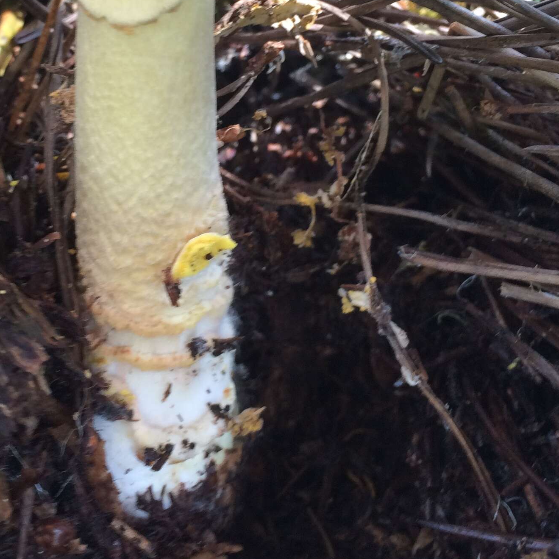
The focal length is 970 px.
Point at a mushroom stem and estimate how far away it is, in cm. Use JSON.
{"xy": [157, 137], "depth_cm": 16.4}
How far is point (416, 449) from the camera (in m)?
0.197
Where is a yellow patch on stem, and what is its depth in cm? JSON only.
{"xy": [199, 254], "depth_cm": 17.1}
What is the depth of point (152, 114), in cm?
16.2
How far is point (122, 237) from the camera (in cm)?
17.1
